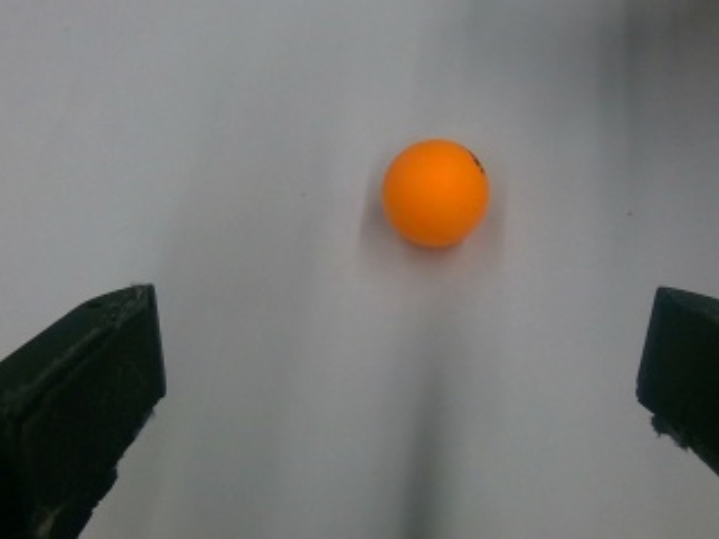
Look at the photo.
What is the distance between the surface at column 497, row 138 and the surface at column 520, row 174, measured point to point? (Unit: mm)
21 millimetres
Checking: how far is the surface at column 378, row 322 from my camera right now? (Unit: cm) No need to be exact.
20 centimetres
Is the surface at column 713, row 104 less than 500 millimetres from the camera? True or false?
true
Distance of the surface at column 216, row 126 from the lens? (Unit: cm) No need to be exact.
24 centimetres
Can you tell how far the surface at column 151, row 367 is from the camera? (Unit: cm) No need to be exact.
8 centimetres
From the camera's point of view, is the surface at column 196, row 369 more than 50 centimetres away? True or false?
false
